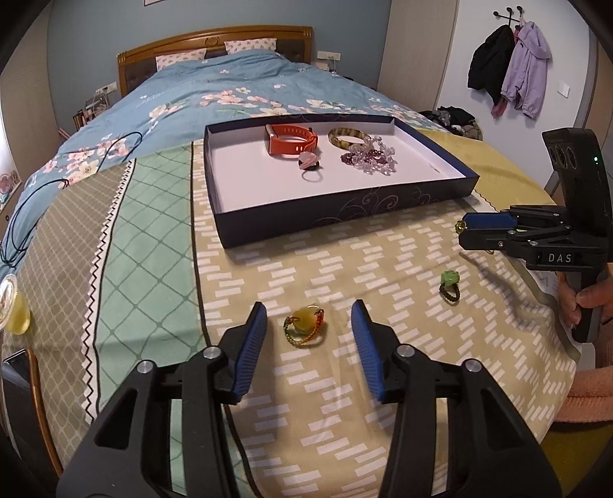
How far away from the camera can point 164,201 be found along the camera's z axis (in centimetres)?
19.1

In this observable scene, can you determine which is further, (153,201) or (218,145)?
(218,145)

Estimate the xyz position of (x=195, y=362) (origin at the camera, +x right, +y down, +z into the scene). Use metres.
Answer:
(-0.039, 0.040, 0.068)

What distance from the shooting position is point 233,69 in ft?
4.080

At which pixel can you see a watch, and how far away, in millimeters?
[291,144], 240 millimeters

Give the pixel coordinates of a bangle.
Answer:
(349, 138)

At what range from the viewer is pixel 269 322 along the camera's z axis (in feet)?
0.421

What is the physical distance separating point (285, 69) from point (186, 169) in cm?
162.5

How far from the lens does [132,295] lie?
0.125 m

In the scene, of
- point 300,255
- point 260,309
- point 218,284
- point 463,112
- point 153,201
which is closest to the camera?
point 260,309

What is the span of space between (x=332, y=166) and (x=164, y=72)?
1.888 m

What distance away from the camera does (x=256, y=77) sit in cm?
112.8

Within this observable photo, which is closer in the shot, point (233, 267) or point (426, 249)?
point (233, 267)

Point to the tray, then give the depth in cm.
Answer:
[344,215], 18.5 cm

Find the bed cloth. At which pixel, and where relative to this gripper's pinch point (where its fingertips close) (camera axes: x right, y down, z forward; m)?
(326, 383), offset (0.009, 0.036, -0.023)

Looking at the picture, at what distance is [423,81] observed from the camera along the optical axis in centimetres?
157.4

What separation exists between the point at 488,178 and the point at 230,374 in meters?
0.436

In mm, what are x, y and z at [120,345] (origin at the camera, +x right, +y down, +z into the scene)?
(-116, 61, 100)

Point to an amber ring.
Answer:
[305,326]

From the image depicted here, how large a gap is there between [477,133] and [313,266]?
1.846 meters

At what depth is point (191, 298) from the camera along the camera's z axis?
13.2cm

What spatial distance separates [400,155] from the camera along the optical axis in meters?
0.295
